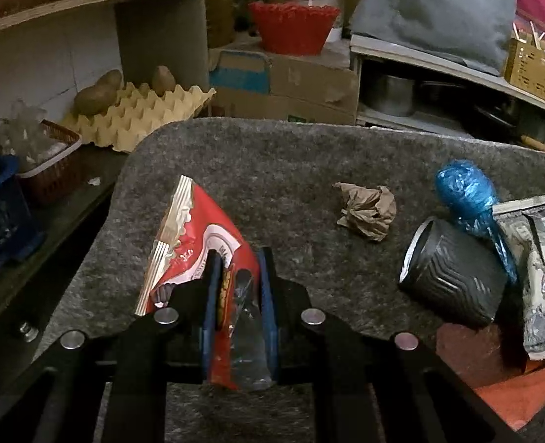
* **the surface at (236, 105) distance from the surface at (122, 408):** 74 centimetres
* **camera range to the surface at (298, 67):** 61 centimetres
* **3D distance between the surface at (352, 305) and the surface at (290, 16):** 65 centimetres
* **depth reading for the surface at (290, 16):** 59 centimetres
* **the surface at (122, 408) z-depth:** 4 centimetres
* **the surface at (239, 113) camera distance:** 72 centimetres
